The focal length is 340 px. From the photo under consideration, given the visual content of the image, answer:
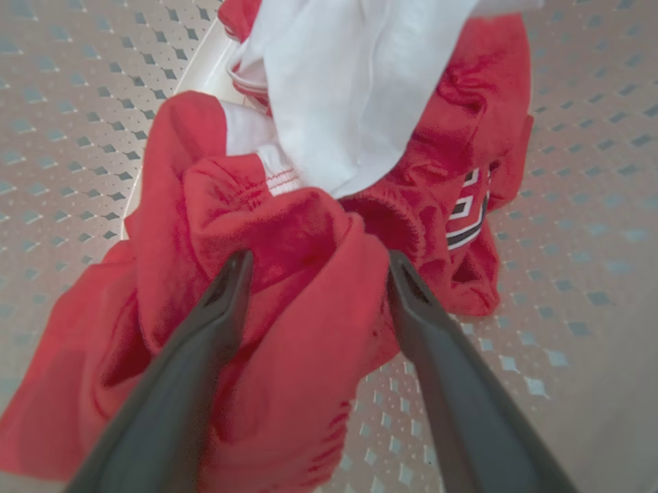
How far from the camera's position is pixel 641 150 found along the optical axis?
11.1cm

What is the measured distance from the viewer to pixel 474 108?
4.65 inches

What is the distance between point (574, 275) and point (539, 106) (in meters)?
0.10

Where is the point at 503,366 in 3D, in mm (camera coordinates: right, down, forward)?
(64, 44, 122)

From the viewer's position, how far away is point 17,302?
0.416 ft

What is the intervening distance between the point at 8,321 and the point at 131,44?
0.434ft

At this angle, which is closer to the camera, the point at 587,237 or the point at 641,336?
the point at 641,336

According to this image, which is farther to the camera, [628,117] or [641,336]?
[628,117]

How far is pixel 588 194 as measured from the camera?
12.6 centimetres

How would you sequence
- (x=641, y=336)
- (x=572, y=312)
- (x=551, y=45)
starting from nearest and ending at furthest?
(x=641, y=336), (x=572, y=312), (x=551, y=45)

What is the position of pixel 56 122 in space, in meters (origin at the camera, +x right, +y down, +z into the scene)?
(-0.118, -0.054, 0.139)

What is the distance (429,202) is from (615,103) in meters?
0.09

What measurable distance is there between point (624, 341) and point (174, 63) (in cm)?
23.1

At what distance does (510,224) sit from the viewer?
159 millimetres

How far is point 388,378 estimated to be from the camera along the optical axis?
16.6 cm

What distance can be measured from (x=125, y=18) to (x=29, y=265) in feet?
0.38

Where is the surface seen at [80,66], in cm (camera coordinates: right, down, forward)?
(-10.7, -7.8, 13.7)

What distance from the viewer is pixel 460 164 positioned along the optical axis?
127mm

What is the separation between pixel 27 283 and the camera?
13.4 cm

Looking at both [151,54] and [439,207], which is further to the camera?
[151,54]

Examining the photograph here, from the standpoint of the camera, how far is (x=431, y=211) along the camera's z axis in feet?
0.41

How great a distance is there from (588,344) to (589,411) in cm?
2.0

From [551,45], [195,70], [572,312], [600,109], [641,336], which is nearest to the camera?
[641,336]
